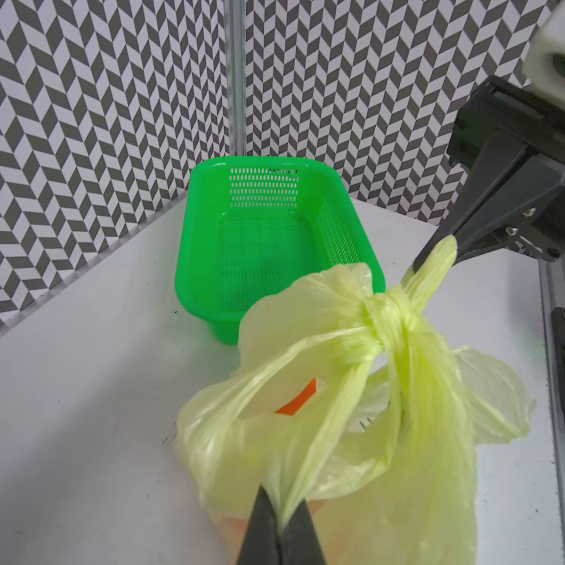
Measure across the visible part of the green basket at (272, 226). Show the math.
Real size ≈ 28.2 cm
Edge pixels: (177, 267), (353, 205)
Apparent size = sqrt((353 - 177)^2 + (267 - 205)^2) = 187 px
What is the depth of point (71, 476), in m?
0.334
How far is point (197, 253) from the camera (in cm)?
46.1
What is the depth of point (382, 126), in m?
0.647
